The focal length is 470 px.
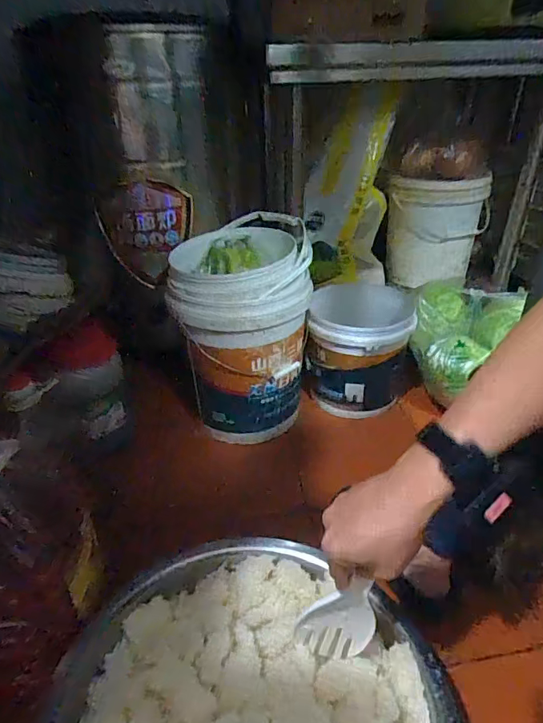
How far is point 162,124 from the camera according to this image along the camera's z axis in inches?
40.76

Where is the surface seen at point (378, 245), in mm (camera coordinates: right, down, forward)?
(310, -337, 1350)

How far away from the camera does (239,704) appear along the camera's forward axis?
52.4 centimetres

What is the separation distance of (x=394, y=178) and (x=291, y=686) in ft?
4.030

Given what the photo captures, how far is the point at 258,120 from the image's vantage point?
3.650 ft

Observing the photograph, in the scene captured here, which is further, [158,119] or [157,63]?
[158,119]

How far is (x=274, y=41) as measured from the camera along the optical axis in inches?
36.11

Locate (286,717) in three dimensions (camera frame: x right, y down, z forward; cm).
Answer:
(1.6, 39.6, 51.8)

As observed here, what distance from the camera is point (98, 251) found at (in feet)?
3.578

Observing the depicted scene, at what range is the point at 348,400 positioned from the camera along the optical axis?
1.144m

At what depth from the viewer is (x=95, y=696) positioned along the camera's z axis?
0.578 m

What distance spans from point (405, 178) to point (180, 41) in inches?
27.52

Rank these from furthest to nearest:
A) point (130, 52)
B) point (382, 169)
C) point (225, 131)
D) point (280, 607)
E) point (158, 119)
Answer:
point (382, 169) > point (225, 131) > point (158, 119) > point (130, 52) > point (280, 607)

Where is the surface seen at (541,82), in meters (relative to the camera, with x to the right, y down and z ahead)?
(0.680, -0.702, 1.173)

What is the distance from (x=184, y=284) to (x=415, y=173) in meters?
0.854

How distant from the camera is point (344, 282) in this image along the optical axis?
50.97 inches

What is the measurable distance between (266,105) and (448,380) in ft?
2.476

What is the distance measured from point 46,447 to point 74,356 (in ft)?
0.648

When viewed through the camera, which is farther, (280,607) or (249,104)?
(249,104)

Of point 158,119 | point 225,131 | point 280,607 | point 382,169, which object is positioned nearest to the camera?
point 280,607

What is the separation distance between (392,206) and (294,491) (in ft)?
2.676

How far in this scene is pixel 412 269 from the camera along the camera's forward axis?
1412mm

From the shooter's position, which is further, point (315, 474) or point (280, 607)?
point (315, 474)
